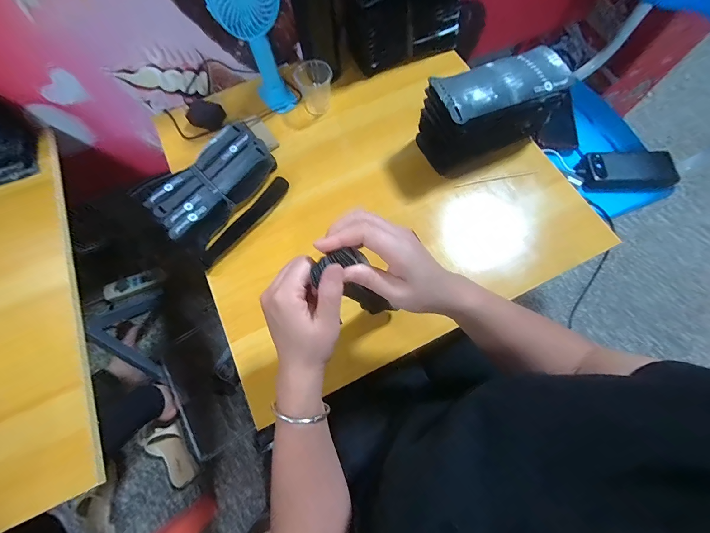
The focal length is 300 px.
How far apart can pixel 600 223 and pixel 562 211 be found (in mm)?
57

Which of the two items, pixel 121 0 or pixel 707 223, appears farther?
pixel 707 223

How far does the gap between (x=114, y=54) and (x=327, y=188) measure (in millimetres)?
454

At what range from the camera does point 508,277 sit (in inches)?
27.24

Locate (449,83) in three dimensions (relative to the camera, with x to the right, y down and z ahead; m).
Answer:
(0.134, -0.258, 0.422)

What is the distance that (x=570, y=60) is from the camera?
3.612ft

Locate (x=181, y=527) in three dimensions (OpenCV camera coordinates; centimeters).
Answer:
(-41.7, 62.8, 71.7)

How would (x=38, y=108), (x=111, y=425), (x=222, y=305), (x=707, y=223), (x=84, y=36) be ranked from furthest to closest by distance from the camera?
(x=707, y=223) > (x=111, y=425) > (x=38, y=108) > (x=84, y=36) > (x=222, y=305)

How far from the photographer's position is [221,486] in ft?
2.726

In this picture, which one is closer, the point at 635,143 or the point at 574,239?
the point at 574,239

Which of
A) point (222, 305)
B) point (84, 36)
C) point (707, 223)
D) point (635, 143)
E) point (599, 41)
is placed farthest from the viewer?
point (707, 223)

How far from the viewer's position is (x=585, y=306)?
41.01 inches

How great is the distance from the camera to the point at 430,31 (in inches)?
23.33

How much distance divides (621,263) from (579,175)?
75.8 cm

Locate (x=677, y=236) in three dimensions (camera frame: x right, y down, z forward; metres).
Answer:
(1.365, -0.125, 1.264)

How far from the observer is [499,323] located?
29.0 centimetres

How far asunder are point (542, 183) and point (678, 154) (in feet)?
5.958

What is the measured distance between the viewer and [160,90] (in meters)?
0.604

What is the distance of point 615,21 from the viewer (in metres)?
0.945

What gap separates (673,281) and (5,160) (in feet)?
6.603

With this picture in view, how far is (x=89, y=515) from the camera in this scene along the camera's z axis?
0.807 meters

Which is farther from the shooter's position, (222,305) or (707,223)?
(707,223)

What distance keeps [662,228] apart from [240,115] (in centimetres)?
166.1
